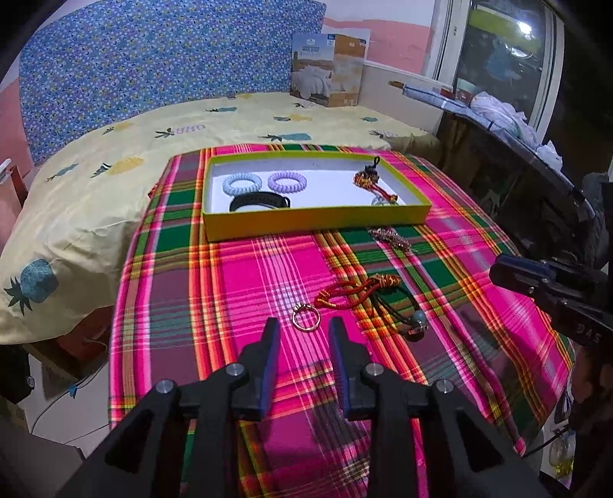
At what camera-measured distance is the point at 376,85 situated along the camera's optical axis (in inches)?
45.68

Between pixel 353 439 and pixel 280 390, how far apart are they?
60 mm

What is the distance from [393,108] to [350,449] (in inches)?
63.95

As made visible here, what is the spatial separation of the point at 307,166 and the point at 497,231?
1.233 ft

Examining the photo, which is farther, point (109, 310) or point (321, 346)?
point (109, 310)

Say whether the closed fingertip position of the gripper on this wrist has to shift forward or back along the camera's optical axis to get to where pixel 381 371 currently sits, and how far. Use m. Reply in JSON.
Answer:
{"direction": "back", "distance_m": 0.056}

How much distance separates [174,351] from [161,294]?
54 mm

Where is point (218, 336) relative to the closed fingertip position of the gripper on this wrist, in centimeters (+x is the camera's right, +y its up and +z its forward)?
(-6.1, -1.8, 2.8)

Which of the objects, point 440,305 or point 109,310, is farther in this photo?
point 109,310

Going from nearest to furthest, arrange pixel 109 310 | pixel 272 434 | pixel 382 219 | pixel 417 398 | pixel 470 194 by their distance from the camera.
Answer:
pixel 417 398
pixel 272 434
pixel 382 219
pixel 109 310
pixel 470 194

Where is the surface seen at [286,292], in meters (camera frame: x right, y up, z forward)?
(-0.014, -0.024, 0.193)

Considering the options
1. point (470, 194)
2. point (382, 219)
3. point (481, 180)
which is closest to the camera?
point (382, 219)

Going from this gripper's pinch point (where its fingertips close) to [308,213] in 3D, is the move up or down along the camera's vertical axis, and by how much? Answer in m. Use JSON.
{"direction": "up", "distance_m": 0.083}

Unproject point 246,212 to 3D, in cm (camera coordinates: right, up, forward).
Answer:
(-5.2, 4.6, 20.6)

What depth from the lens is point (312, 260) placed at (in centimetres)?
22.1

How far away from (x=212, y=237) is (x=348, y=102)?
5.009 feet

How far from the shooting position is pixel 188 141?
60.7cm

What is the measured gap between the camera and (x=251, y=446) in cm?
10.9

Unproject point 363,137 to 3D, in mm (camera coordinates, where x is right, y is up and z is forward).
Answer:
(230, 484, 795)

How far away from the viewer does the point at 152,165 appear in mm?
475

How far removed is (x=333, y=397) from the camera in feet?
0.46

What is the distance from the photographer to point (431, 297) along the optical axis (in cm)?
20.9

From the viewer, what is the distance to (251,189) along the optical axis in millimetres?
280

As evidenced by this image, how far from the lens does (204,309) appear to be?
0.559 ft

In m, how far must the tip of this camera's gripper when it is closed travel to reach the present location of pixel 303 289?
0.07

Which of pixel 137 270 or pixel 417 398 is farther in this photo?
pixel 137 270

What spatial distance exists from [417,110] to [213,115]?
1.13 metres
